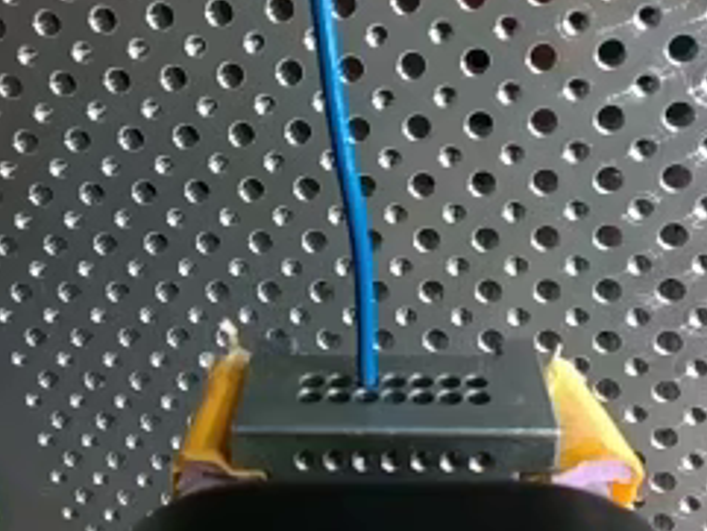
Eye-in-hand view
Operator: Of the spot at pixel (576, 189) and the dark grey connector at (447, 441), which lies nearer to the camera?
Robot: dark grey connector at (447, 441)
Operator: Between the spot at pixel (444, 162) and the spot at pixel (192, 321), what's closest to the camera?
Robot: spot at pixel (444, 162)
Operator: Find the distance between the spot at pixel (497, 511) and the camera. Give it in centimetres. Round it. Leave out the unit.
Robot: 8
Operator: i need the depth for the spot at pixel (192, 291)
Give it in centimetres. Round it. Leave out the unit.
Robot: 33
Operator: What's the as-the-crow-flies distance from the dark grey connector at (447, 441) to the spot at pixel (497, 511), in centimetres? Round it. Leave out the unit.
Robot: 2
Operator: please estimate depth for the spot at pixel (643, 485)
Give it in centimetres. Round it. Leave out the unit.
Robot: 33
